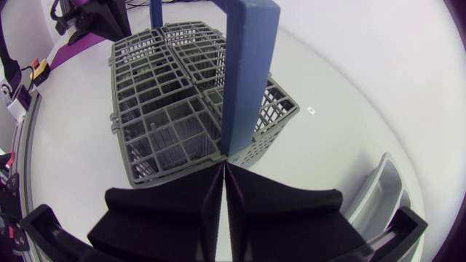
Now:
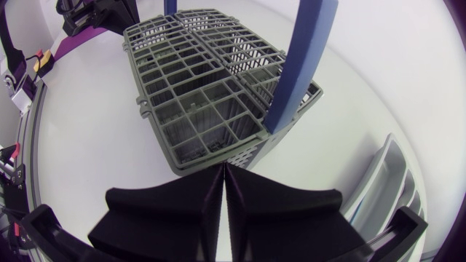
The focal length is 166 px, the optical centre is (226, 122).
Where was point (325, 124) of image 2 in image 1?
[316, 142]
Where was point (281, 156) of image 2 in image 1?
hidden
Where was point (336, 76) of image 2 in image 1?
[332, 89]
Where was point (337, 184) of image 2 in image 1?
hidden
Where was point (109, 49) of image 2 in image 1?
[105, 58]
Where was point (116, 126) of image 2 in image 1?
[106, 138]
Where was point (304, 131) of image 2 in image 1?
[292, 150]
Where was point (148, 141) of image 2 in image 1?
hidden
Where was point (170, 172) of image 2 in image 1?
hidden
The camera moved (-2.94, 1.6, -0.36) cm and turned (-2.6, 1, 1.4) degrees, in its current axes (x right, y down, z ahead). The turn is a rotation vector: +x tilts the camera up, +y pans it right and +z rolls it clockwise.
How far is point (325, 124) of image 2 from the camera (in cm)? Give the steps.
Match in image 1: (316, 142)
Lens distortion: too large to triangulate
Estimated depth ~ 27.1 cm
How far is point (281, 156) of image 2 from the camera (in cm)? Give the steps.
Match in image 1: hidden, so can't triangulate
Estimated depth ~ 23.0 cm
